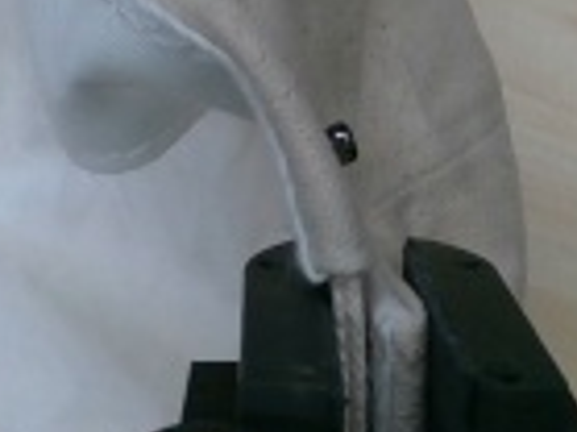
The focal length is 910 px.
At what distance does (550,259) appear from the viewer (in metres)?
0.228

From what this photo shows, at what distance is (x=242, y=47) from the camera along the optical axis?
3.68 inches

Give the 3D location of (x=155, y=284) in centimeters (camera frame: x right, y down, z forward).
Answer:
(-3.2, 1.7, 22.0)

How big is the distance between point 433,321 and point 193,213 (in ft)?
0.448

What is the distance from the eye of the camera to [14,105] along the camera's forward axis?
0.732 feet

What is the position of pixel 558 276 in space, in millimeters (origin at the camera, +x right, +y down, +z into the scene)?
(68, 15, 227)

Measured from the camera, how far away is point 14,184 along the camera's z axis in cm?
22.2

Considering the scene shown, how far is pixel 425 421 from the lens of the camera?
90mm

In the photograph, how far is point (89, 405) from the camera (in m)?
0.218

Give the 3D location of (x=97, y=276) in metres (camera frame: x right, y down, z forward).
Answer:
(-0.047, 0.015, 0.220)

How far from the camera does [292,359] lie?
0.081 metres

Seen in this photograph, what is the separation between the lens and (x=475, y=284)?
9.5 centimetres

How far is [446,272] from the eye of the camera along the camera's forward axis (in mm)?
99

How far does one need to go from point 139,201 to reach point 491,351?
151 mm
